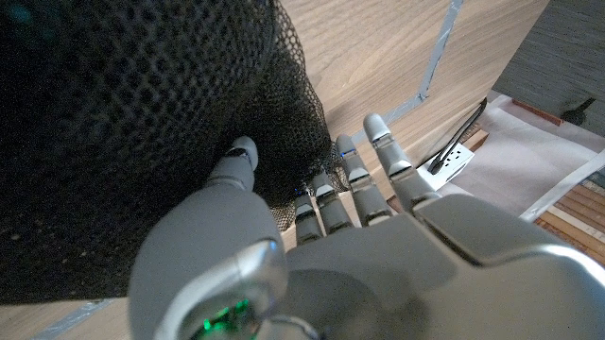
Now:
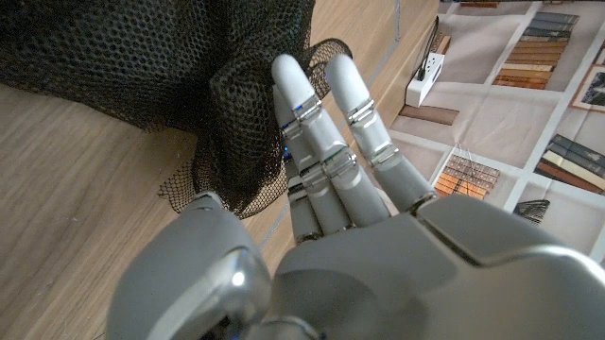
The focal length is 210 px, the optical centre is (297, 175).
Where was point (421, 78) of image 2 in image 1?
[433, 171]
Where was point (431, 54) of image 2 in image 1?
[458, 144]
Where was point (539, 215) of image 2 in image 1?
out of view
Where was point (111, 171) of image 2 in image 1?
out of view
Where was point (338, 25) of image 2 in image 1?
out of view
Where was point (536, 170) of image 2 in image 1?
out of view
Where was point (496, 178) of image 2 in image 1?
out of view
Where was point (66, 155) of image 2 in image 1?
out of view
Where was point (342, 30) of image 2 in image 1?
out of view
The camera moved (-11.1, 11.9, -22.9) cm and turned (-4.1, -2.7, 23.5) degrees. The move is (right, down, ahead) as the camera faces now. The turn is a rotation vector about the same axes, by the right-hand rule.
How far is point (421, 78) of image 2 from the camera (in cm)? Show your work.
Same point in image 1: (433, 171)
Lens distortion: small, but non-square pixels can throw off triangulation
Depth ≈ 63.9 cm
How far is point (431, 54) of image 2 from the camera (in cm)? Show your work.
Same point in image 1: (458, 144)
Lens distortion: small, but non-square pixels can throw off triangulation
Depth ≈ 65.0 cm
